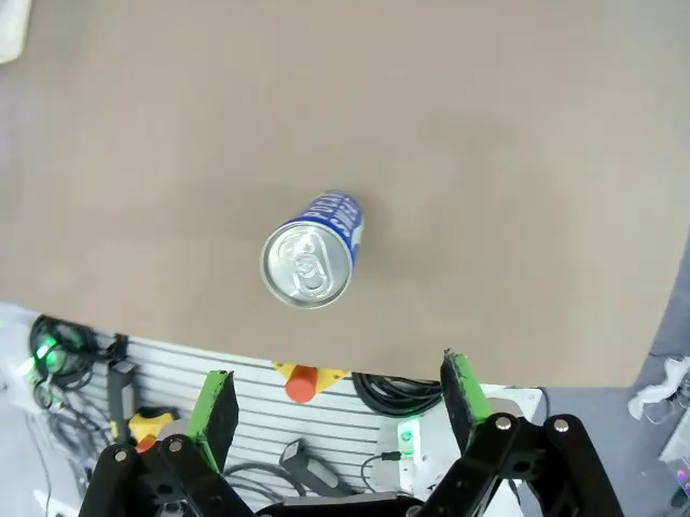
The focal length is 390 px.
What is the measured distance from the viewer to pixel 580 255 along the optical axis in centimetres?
33.0

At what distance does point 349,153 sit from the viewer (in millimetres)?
320

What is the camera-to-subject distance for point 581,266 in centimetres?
33.4

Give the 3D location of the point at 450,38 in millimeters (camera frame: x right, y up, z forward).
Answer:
(90, 193, 280)

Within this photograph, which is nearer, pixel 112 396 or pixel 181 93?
pixel 181 93

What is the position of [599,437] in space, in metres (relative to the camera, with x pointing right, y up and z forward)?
(1.264, -0.852, 1.480)

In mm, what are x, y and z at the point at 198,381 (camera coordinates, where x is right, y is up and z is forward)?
(-236, -188, 579)

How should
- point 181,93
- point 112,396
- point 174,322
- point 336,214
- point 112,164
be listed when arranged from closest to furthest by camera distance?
point 336,214, point 181,93, point 112,164, point 174,322, point 112,396

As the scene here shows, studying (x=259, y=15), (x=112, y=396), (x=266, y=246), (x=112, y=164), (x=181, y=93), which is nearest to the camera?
(x=266, y=246)

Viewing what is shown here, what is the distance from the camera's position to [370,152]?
31.9 cm

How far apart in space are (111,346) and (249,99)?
19.69 inches

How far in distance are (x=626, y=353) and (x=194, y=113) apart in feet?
1.742

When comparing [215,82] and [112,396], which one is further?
[112,396]

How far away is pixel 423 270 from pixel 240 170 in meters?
0.189

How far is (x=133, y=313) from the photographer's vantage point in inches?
15.38

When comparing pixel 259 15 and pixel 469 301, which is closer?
pixel 259 15

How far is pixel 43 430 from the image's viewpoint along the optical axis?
2.236 ft

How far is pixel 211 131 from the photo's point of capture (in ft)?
1.059

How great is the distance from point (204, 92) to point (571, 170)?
344mm

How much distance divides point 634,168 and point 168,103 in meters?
0.456

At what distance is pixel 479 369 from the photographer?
377 mm

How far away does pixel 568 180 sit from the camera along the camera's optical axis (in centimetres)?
30.9

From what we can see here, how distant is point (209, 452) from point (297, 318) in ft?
0.901
